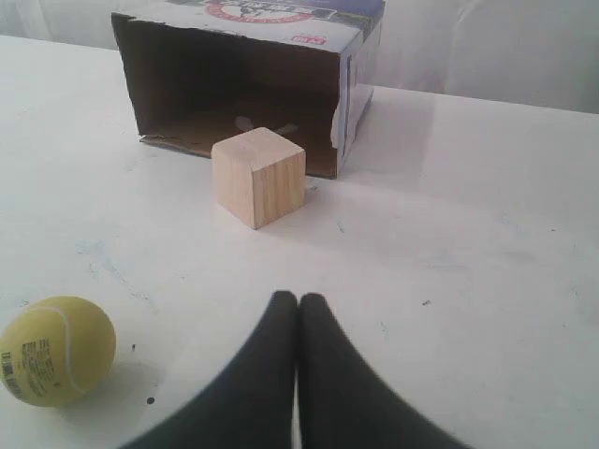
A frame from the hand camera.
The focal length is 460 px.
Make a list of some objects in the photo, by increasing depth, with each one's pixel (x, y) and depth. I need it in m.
yellow tennis ball: [58, 350], 0.239 m
wooden cube: [258, 174], 0.376 m
open cardboard box: [199, 74], 0.609 m

